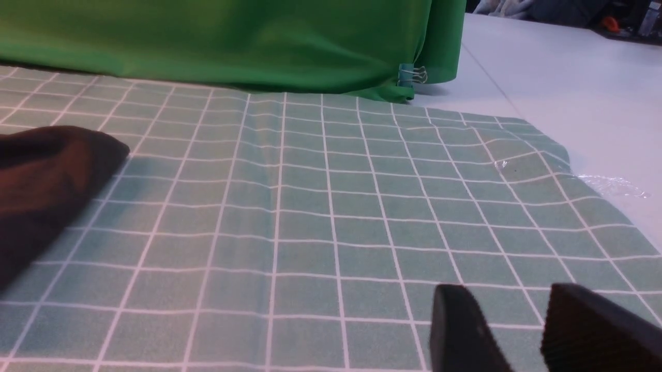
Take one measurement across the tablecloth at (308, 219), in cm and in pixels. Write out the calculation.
Actual size ≈ 51.1 cm
Opposite edges: (80, 219), (628, 219)
Apparent size = 628 - 80 = 548 px
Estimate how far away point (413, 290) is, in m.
0.367
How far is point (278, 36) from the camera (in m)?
0.628
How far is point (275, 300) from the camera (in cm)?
33.9
